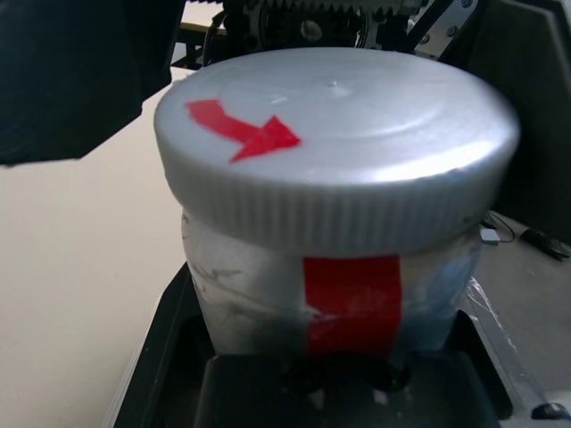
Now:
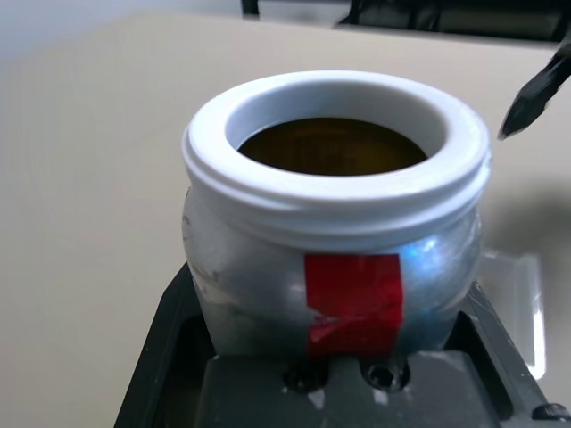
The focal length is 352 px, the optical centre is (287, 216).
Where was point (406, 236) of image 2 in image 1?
moved
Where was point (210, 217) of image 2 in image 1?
moved
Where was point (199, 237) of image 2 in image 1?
on the gripper
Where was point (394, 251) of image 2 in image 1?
moved
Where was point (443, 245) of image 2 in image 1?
moved
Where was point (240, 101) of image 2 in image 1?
moved
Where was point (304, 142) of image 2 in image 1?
moved
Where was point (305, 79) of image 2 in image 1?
moved
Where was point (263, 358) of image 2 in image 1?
on the gripper
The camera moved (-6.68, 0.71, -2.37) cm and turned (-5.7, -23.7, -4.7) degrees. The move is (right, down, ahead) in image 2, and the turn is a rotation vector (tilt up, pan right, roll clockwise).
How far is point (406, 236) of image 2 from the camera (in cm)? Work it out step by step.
In image 1: it moved, so can't triangulate
Depth ≈ 5.9 cm
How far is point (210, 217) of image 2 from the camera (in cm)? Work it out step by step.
In image 1: it moved, so can't triangulate
Depth ≈ 6.5 cm
